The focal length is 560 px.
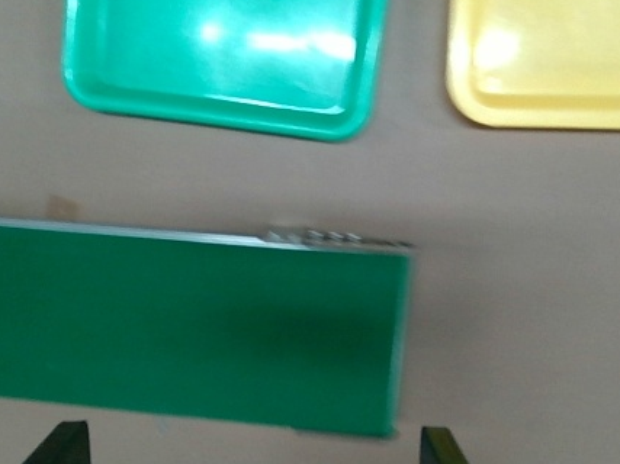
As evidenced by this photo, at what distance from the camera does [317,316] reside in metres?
0.430

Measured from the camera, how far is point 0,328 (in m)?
0.450

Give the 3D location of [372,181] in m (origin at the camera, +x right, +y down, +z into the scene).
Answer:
(0.052, -0.042, 0.475)

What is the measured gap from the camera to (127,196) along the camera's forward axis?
1.616 feet

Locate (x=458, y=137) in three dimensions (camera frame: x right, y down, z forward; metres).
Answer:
(0.121, -0.078, 0.463)

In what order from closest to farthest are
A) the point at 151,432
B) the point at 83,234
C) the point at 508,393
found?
1. the point at 83,234
2. the point at 508,393
3. the point at 151,432

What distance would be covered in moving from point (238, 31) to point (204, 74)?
0.150 ft

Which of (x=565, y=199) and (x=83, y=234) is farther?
(x=565, y=199)

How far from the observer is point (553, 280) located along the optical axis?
479 mm

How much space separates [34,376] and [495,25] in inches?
18.45

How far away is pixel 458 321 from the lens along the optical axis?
0.492m

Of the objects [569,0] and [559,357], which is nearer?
[569,0]

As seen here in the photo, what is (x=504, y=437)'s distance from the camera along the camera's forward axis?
0.508 metres

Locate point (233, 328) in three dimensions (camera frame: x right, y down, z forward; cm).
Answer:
(-6.0, 7.5, 43.5)

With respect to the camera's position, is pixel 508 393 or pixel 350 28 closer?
pixel 350 28

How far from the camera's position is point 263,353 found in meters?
0.438

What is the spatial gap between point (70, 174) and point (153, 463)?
28.7 centimetres

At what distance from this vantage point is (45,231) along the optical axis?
0.430 meters

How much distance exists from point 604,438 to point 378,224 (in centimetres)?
28.1

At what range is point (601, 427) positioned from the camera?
0.500m

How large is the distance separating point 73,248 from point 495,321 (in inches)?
13.99

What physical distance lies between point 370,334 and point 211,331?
0.124m

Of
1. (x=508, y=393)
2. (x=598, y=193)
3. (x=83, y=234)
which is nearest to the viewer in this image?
(x=83, y=234)
